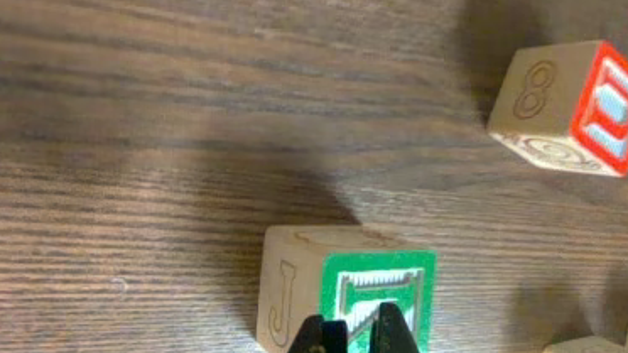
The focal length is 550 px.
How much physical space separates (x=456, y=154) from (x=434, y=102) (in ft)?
0.059

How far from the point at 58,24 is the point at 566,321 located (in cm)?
18.6

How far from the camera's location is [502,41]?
0.551 feet

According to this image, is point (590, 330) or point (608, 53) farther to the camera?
point (590, 330)

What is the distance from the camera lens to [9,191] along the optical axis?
0.368 feet

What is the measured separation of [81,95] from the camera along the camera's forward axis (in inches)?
4.56

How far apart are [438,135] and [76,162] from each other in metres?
0.097

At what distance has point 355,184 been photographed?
0.149 metres

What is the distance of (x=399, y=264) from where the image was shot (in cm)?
12.2

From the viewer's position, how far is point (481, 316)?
0.176 meters

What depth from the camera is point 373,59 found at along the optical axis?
147 millimetres

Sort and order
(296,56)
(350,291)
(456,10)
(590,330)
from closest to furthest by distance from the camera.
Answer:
(350,291) → (296,56) → (456,10) → (590,330)

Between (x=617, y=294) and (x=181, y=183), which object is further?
(x=617, y=294)

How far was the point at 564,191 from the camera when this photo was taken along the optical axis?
18.8 centimetres

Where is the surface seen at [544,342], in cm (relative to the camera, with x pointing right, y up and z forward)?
(8.1, -5.8, 19.1)

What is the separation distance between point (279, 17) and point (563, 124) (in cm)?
8.1

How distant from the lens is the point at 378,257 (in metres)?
0.119

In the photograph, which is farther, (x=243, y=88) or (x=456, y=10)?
(x=456, y=10)

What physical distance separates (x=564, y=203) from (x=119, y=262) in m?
0.147

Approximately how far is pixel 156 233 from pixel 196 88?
1.35 inches

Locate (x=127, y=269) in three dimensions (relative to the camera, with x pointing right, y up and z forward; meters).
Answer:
(-0.041, -0.020, 0.124)

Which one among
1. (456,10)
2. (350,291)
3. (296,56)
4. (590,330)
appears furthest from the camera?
(590,330)

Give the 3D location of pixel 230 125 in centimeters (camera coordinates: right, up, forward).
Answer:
(-2.0, 1.2, 13.1)
